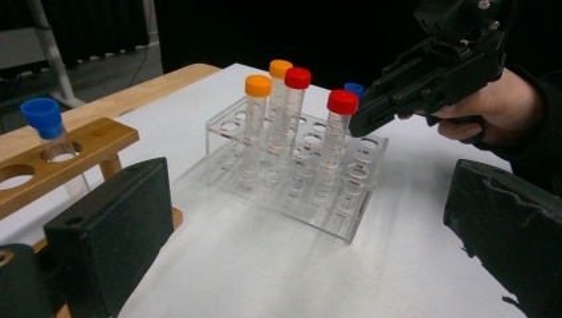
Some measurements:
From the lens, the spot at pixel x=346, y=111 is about 0.202 meters away.
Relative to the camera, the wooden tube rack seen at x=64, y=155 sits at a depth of 0.178 meters.
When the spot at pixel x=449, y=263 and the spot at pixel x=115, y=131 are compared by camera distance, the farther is the spot at pixel x=449, y=263.
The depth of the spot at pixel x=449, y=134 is 0.290 meters.
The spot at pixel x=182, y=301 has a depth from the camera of 0.201 meters.
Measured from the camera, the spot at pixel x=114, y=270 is 0.062 meters away.
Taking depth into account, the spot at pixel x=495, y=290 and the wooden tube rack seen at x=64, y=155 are 0.338 meters apart.
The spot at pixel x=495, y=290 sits 0.237 meters from the camera.
